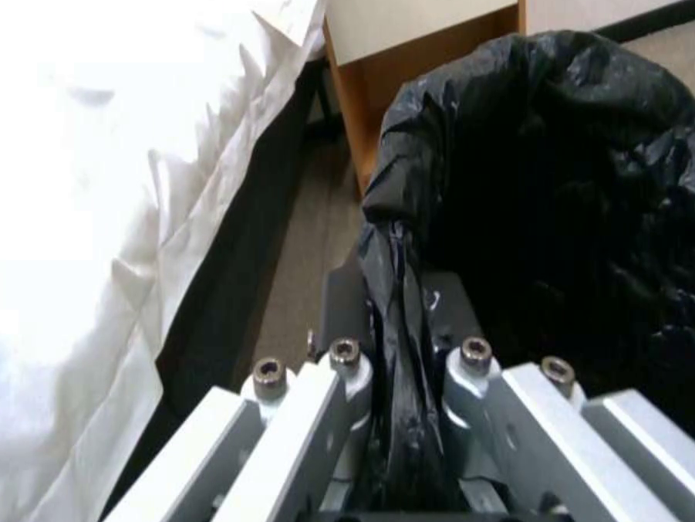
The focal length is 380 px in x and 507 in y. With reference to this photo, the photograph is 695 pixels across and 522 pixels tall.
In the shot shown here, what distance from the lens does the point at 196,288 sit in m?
0.43

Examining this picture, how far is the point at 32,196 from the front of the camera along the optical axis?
232mm

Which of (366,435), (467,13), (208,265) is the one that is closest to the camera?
(366,435)

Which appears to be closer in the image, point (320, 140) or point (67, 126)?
point (67, 126)

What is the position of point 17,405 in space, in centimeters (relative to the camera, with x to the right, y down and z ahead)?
(-17.7, 5.8, 20.1)

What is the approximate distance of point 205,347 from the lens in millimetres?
441

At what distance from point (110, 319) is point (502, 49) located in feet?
0.90

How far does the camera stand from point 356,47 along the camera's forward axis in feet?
2.64

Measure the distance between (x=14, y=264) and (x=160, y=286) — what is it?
0.12m

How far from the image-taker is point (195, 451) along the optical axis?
7.3cm

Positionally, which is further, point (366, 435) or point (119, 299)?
point (119, 299)

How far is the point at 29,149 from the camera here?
0.785 feet

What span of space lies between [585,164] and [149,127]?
1.108ft

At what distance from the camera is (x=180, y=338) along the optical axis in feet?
1.32

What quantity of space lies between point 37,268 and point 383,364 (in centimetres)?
23.1

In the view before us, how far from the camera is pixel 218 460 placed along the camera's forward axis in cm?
7.5

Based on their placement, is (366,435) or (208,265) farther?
(208,265)

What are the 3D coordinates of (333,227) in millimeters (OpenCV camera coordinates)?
(-37, -65, 984)

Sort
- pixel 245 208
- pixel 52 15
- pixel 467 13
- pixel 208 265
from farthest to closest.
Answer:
pixel 467 13 > pixel 245 208 > pixel 208 265 > pixel 52 15

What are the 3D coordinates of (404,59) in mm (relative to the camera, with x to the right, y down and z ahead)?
(164, -436, 1093)

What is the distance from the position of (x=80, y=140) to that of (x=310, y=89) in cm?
76.9

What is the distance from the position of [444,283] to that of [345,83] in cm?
83.6

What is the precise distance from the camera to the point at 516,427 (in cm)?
7.8
